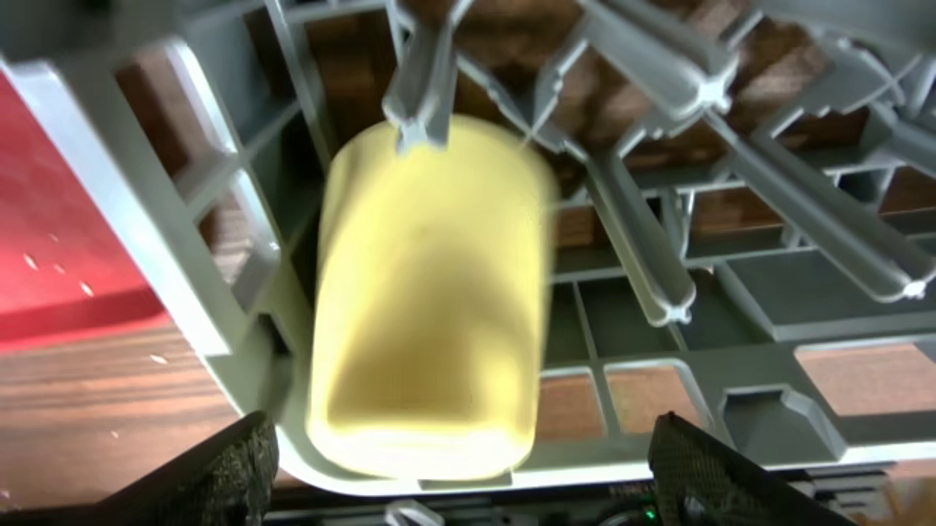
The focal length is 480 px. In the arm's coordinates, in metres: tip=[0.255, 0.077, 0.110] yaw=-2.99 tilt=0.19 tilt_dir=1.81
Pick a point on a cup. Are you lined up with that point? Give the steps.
Cup: at (429, 292)
Going straight down, the gripper lands at: (461, 379)
Error right in the image ≈ -0.008 m
Error up in the image ≈ 0.010 m
Image right, in the arm's axes = (cos(yaw), sin(yaw)) = (cos(-2.99), sin(-2.99)) = (-0.989, -0.151)
Image up, in the arm's axes = (-sin(yaw), cos(yaw)) = (0.151, -0.989)
Move = error right · image right + error up · image up = -0.008 · (-0.989, -0.151) + 0.010 · (0.151, -0.989) = (0.009, -0.009) m
Goal = tip + move = (0.255, 0.077) + (0.009, -0.009) = (0.264, 0.068) m
Distance to move = √(0.009² + (-0.009)²) = 0.013 m
Lined up (within 0.02 m)? 0.013 < 0.02, so yes
